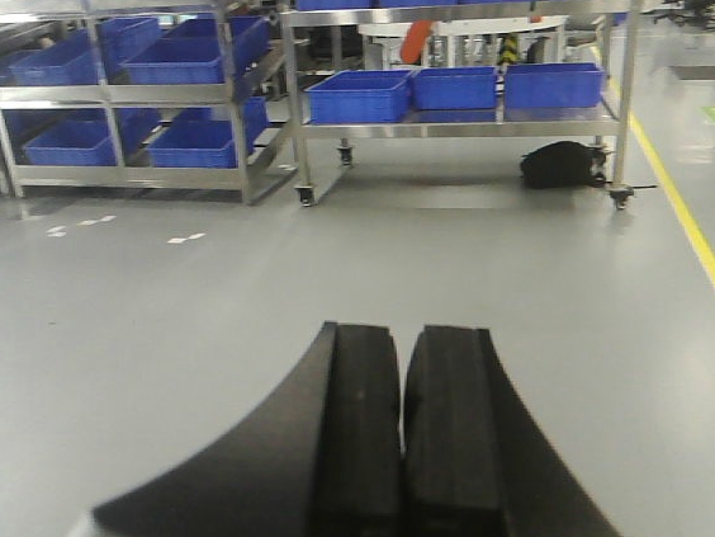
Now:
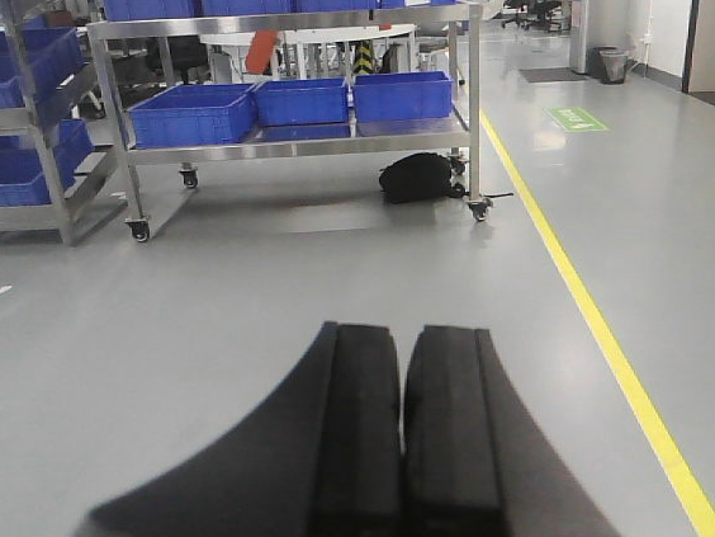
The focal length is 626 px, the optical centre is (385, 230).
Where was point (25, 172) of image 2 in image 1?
[219, 139]
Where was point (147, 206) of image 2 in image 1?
[313, 175]
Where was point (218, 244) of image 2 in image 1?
[372, 212]
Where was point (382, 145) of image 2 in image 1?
[527, 130]
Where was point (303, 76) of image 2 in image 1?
[453, 66]
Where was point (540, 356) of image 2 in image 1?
[673, 331]
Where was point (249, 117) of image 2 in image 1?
[406, 100]
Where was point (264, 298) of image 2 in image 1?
[412, 260]
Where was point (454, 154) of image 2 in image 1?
[597, 144]
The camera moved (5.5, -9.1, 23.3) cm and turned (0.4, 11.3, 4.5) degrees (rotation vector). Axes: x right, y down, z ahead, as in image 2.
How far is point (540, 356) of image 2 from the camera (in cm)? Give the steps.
In image 1: (673, 331)
Lens distortion: small
Corrected for the turn = (673, 331) rotated by (-0.4, -11.3, -4.5) degrees = (541, 312)
Parallax in y = 312 - 356 = -44 px
Pixels from centre = 312 - 230 = 82 px
Depth = (focal length * move down - pixels from centre * move ahead) / parallax = (626 * (-9.1) - 82 * 23.3) / (-44) = (-5696.6 - 1910.6) / (-44) = -7607.2 / (-44) = 172.9 cm
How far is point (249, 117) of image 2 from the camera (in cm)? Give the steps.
In image 1: (406, 100)
Lens distortion: small
Corrected for the turn = (406, 100) rotated by (-0.4, -11.3, -4.5) degrees = (271, 106)
Parallax in x = 271 - 249 = 22 px
Pixels from centre = 271 - 385 = -114 px
Depth = (focal length * move right - pixels from centre * move ahead) / parallax = (626 * 5.5 - (-114) * 23.3) / 22 = (3443 - (-2656.2)) / 22 = 6099.2 / 22 = 277.2 cm
